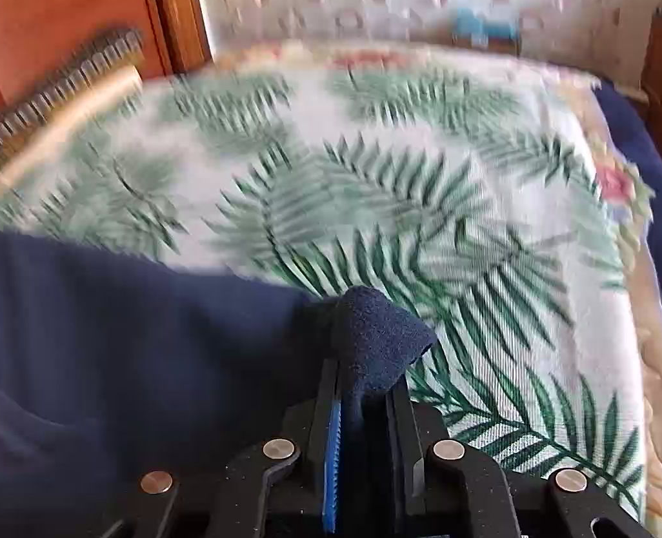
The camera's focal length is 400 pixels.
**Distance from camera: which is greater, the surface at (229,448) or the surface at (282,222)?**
It's the surface at (282,222).

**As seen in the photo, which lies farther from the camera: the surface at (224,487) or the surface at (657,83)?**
The surface at (657,83), by depth.

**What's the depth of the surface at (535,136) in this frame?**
Its depth is about 11.1 inches.

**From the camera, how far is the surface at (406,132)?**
That's 11.7 inches.

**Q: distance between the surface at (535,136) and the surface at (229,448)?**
Around 11.8 inches, point to point.

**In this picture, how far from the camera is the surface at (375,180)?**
Close to 10.0 inches.

